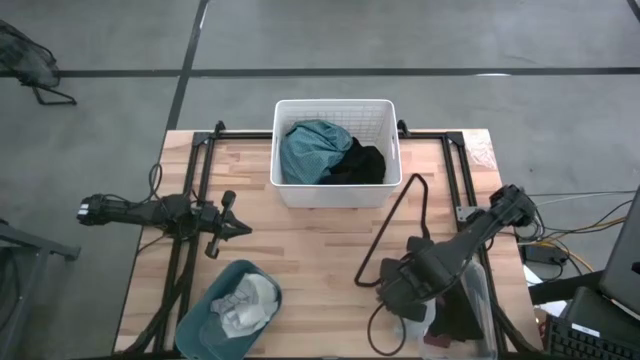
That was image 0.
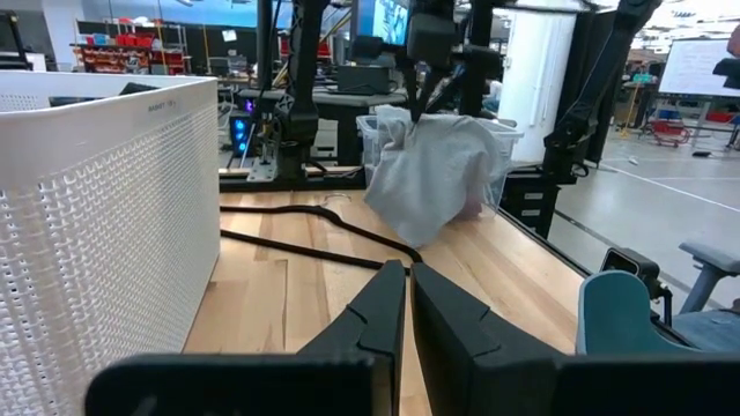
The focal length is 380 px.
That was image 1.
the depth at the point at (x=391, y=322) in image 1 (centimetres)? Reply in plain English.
Its depth is about 6.9 centimeters.
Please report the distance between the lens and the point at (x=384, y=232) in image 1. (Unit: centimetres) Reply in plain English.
Roughly 57.2 centimeters from the viewpoint.
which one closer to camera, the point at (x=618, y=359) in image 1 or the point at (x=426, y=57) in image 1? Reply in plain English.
The point at (x=618, y=359) in image 1, I think.
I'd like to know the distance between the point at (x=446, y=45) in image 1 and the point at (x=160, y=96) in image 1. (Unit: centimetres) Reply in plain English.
I get 32.5 centimeters.
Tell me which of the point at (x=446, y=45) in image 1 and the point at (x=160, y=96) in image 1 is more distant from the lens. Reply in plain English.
I'd go with the point at (x=446, y=45) in image 1.
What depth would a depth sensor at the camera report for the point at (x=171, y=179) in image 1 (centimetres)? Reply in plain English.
Depth: 27.7 centimeters.
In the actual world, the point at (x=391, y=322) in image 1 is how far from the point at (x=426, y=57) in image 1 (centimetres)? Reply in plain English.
My estimate is 44.1 centimeters.
